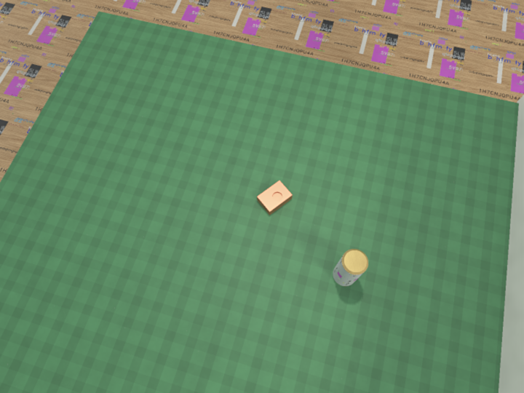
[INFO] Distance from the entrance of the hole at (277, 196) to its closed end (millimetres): 5
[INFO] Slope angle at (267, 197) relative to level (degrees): 0
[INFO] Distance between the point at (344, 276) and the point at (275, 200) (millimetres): 253
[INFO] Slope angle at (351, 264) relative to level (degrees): 0
